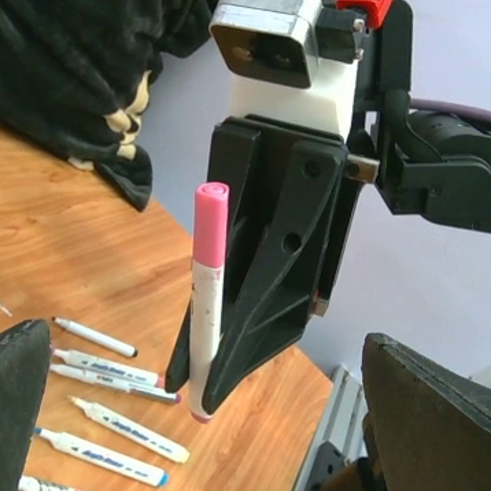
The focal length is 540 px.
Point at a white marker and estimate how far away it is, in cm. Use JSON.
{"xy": [110, 418], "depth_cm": 41.4}
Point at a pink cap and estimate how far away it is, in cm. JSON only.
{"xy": [211, 198], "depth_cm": 18.8}
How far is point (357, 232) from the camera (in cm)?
75.0
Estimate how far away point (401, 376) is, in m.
0.117
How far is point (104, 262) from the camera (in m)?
0.577
